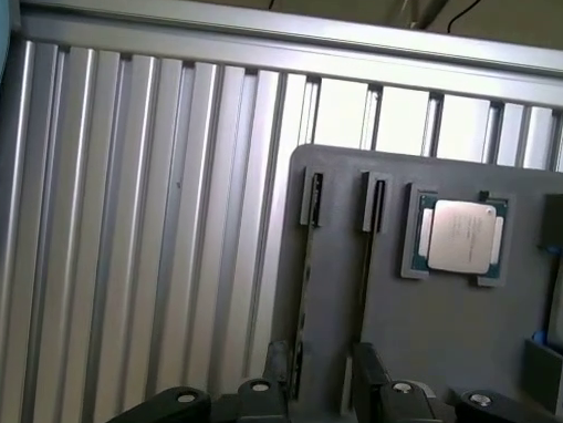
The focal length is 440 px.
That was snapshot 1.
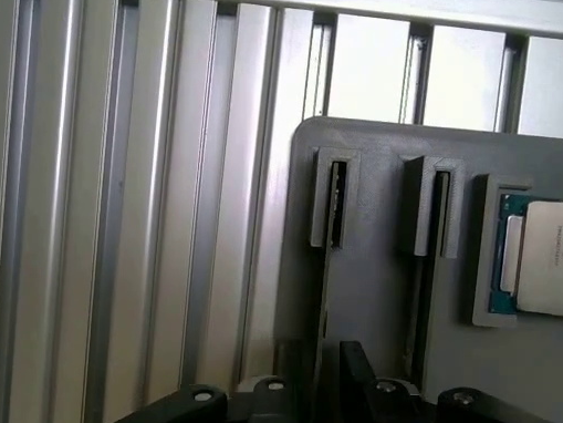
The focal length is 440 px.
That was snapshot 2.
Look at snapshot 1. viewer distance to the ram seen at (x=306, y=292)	273 mm
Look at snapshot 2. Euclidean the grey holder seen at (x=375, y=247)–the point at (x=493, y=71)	88 mm
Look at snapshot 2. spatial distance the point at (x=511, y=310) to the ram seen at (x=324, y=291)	73 mm
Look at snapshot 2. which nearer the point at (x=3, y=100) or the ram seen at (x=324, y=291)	The ram seen at (x=324, y=291)
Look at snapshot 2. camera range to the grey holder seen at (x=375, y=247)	174 mm
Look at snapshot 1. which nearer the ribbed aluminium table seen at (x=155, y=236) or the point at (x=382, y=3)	The ribbed aluminium table seen at (x=155, y=236)
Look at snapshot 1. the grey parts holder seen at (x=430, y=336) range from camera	271 mm
